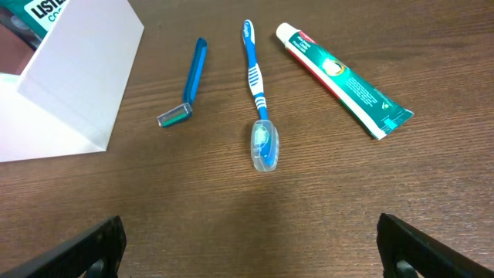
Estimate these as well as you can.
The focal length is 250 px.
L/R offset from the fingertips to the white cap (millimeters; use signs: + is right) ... 39
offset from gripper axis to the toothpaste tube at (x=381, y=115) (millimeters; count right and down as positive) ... 104, -8
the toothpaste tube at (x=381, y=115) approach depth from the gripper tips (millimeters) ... 110
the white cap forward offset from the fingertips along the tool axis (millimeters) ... 192
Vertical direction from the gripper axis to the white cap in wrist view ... up
